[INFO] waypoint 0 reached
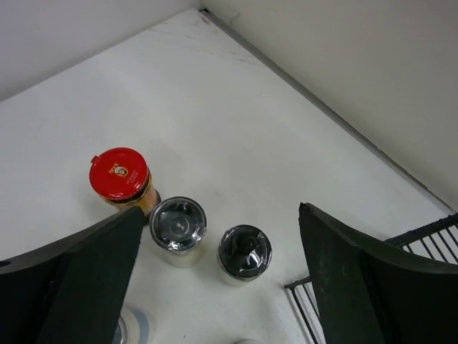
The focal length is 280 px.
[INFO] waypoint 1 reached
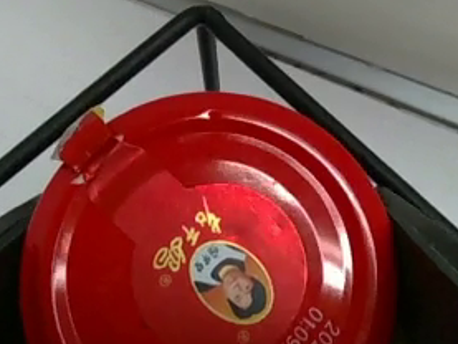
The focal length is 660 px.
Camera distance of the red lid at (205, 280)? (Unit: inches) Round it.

4 inches

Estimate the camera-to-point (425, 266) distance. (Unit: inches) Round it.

4 inches

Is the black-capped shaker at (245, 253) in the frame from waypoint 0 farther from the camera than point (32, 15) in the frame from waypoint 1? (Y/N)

N

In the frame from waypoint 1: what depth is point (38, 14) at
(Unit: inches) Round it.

17 inches

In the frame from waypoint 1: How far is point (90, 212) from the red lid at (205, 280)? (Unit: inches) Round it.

1 inch

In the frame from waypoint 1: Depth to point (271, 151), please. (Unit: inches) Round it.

5 inches

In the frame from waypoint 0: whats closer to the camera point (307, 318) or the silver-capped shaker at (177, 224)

The silver-capped shaker at (177, 224)

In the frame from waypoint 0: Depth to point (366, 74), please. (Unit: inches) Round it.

18 inches

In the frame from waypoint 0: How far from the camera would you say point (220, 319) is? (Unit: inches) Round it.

15 inches

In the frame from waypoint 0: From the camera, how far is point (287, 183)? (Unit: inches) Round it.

19 inches

